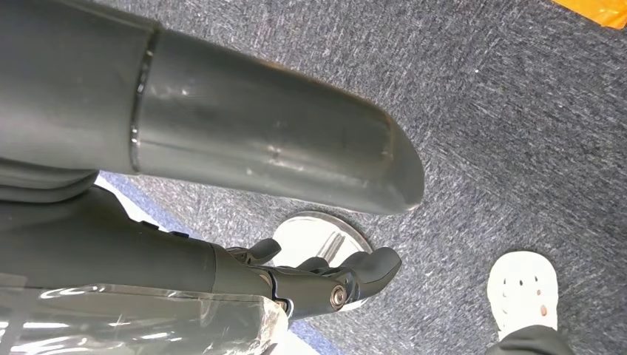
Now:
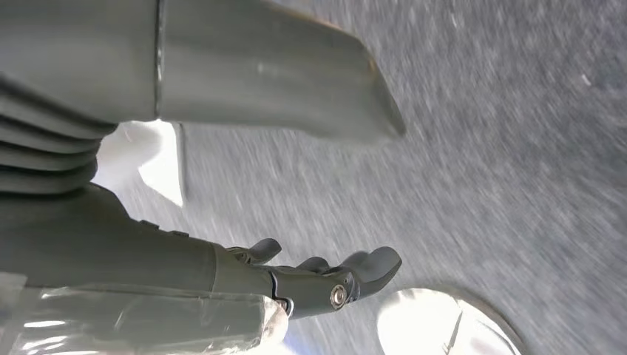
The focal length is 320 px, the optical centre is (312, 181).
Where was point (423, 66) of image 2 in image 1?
[359, 14]
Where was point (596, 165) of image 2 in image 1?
[462, 142]
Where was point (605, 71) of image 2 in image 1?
[490, 69]
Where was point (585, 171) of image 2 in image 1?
[453, 145]
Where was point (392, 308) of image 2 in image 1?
[286, 224]
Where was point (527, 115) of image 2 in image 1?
[428, 88]
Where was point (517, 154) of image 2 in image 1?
[412, 119]
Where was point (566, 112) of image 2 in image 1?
[455, 93]
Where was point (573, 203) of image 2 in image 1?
[438, 167]
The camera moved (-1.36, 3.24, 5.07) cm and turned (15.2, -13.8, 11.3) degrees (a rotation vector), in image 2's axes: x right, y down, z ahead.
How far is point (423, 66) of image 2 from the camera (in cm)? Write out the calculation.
In image 1: (359, 14)
Lens distortion: small
Corrected for the turn = (359, 14) rotated by (-15.2, 13.8, -11.3) degrees = (408, 92)
Parallax in y = 92 - 66 = 26 px
Pixels from centre = 92 - 181 = -89 px
Depth = (focal length * move down - pixels from centre * move ahead) / parallax = (320 * 3.24 - (-89) * 5.07) / 26 = (1036.8 - (-451.23)) / 26 = 1488.03 / 26 = 57.2 cm
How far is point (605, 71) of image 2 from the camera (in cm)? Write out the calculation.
In image 1: (490, 69)
Lens distortion: small
Corrected for the turn = (490, 69) rotated by (-15.2, 13.8, -11.3) degrees = (567, 104)
Parallax in x = 567 - 605 = -38 px
Pixels from centre = 567 - 312 = 255 px
Depth = (focal length * move right - pixels from centre * move ahead) / parallax = (320 * (-1.36) - 255 * 5.07) / (-38) = (-435.2 - 1292.85) / (-38) = -1728.05 / (-38) = 45.5 cm
